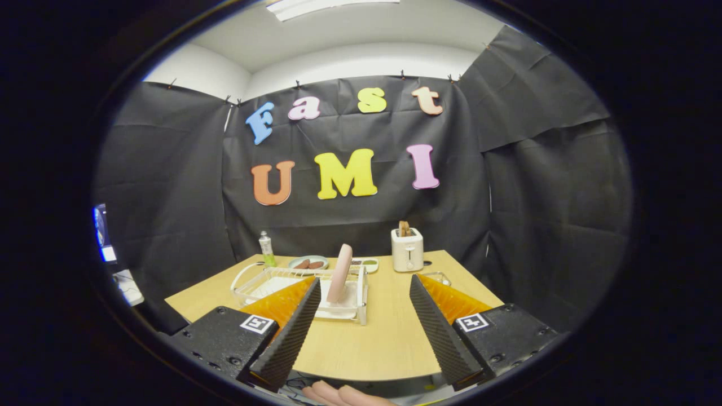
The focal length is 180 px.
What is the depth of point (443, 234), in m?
1.009
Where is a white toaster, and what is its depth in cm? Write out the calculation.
Position in the image: (407, 250)
Opposite edges: (391, 250), (422, 249)
Apparent size = √((422 − 391)² + (250 − 249)²) = 31 px
Physical size ≈ 12.1 cm
Depth = focal length × physical size ÷ apparent size = 180 × 12.1 ÷ 31 = 70.3 cm
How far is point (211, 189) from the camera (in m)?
0.841
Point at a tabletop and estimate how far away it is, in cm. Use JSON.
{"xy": [383, 332], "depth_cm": 31.8}
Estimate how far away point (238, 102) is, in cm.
96.0
